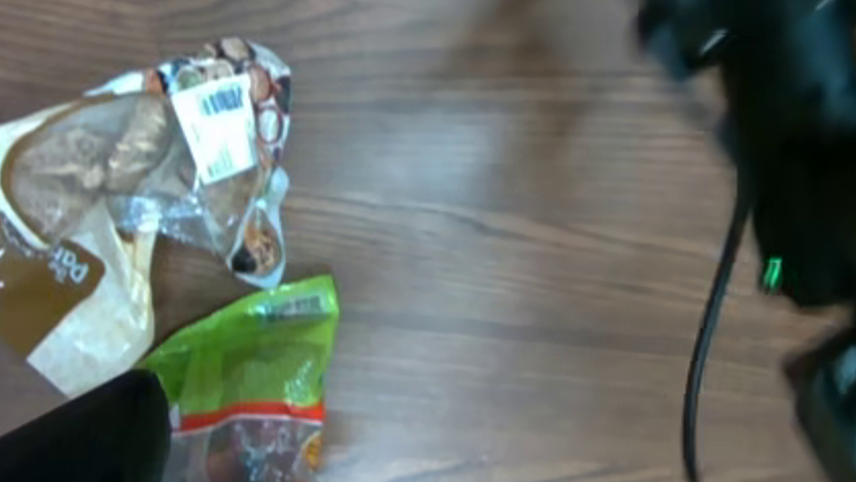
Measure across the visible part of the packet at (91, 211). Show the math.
Real size ≈ 13.6 cm
Edges: (54, 107), (143, 352)
Size in pixels = √((143 - 54)² + (352 - 107)²) = 261 px
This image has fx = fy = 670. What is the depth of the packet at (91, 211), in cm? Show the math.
Depth = focal length · real size / size in pixels = 670 · 13.6 / 261 = 34.9 cm
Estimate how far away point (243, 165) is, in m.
0.354
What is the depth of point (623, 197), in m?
0.466
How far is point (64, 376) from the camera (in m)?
0.345
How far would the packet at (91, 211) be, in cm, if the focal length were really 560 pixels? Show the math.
Depth = focal length · real size / size in pixels = 560 · 13.6 / 261 = 29.2 cm
